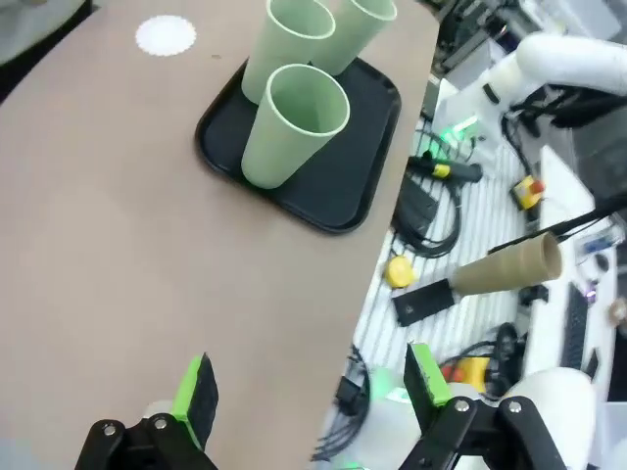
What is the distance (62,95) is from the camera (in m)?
0.38

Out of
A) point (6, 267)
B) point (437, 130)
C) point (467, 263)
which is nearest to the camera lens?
point (6, 267)

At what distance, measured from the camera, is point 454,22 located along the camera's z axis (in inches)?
80.69

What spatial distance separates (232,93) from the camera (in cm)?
47.7

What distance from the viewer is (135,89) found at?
1.388ft

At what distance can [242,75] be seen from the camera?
1.604 feet

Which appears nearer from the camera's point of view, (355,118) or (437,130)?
(355,118)

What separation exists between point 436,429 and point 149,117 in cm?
47.2

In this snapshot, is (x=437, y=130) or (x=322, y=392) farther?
(x=437, y=130)

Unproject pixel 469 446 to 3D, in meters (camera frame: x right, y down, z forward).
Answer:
(0.049, 0.064, 0.088)

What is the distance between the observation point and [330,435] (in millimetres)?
521

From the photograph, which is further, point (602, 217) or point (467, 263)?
point (467, 263)

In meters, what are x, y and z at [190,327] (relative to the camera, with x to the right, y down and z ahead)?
(-0.136, 0.101, 0.381)

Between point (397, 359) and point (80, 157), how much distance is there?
2.022 ft

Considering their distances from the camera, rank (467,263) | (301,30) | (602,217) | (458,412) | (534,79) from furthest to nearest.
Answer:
1. (467,263)
2. (534,79)
3. (602,217)
4. (301,30)
5. (458,412)

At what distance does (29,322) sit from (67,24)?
1.919 feet

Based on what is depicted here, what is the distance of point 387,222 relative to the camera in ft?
1.72

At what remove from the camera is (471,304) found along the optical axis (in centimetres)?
74.7

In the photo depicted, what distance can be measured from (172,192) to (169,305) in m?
0.14

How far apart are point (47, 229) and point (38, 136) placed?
13.1 centimetres

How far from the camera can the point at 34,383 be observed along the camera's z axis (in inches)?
11.37

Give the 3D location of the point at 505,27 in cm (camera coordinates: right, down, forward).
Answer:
(125.1, -135.5, 175.4)

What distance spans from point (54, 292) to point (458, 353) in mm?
738
